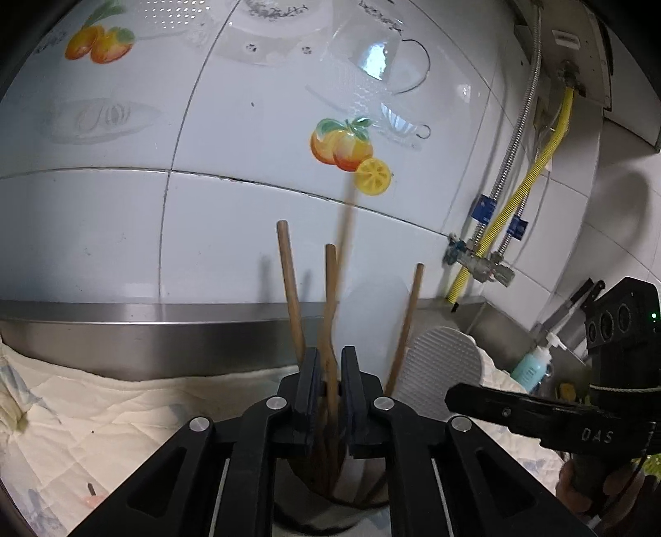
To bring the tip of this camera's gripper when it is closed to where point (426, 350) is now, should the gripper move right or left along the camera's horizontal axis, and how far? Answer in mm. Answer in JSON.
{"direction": "right", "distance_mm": 70}

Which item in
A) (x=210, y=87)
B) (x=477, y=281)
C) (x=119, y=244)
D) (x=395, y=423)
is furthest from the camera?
(x=477, y=281)

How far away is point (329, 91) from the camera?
158 mm

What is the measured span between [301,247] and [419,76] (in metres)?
0.218

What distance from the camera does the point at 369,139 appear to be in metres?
0.201

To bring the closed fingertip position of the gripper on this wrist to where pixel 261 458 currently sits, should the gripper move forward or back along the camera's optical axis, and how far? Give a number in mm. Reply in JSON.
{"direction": "back", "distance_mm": 77}

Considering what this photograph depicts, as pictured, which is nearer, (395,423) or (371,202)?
(395,423)

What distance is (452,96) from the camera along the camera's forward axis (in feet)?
0.695

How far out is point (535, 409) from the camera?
0.284 ft

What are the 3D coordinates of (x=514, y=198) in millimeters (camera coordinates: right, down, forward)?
(307, -149, 327)

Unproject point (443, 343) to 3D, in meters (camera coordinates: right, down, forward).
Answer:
(0.080, 0.040, 0.167)

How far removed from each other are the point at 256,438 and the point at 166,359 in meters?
0.166

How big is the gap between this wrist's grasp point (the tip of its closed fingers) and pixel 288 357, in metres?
0.138

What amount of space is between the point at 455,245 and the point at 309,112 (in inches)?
11.49

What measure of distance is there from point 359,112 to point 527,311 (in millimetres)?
565

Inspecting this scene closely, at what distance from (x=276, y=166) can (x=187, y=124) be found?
7.6 centimetres

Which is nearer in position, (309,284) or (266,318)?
(266,318)

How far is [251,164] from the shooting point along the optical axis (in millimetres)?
165

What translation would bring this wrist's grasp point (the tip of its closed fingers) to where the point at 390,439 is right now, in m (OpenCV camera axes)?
(0.017, 0.010, -0.067)

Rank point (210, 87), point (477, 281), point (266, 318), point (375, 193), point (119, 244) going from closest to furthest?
point (210, 87)
point (119, 244)
point (266, 318)
point (375, 193)
point (477, 281)

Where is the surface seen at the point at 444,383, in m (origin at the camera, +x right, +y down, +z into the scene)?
(0.080, 0.068, 0.159)

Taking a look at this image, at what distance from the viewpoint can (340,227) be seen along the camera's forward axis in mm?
240

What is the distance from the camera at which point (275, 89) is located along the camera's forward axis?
139 millimetres

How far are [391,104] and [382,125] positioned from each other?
0.97 inches

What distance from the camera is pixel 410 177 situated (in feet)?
0.819

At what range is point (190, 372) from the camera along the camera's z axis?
0.641 ft
